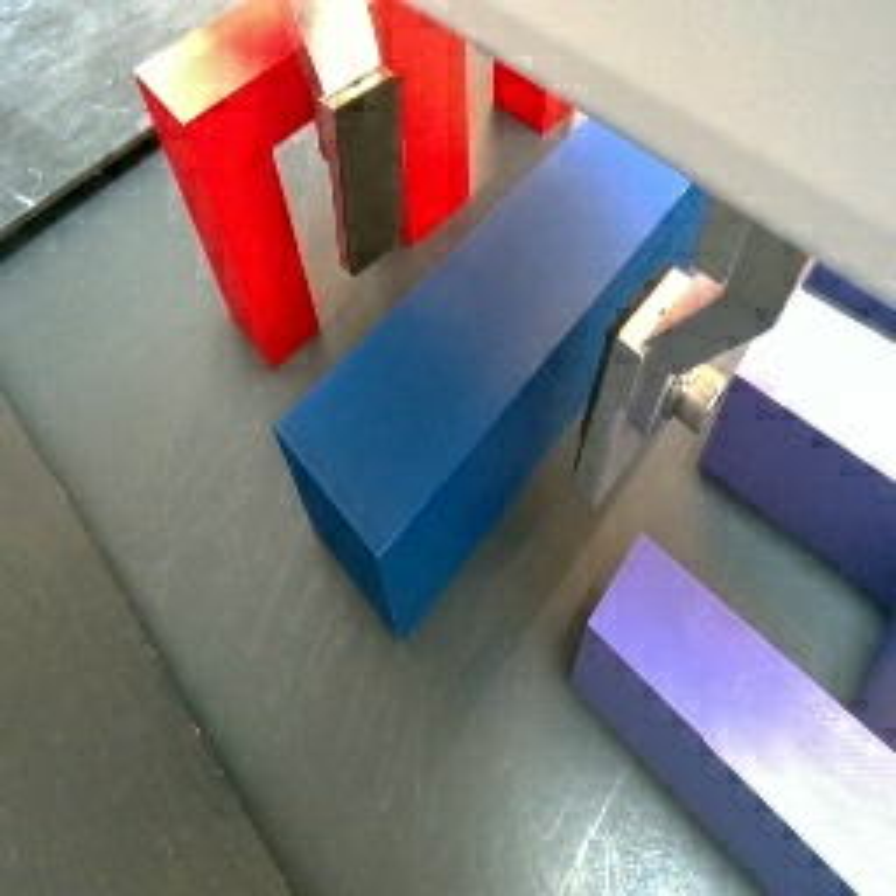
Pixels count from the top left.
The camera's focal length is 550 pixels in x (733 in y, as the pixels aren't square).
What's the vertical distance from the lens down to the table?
136 millimeters.

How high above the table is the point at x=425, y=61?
48 millimeters.

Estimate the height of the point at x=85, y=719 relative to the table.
24 millimeters.

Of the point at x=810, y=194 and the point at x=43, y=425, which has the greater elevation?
The point at x=810, y=194.

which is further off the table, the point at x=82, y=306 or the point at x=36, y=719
The point at x=36, y=719.

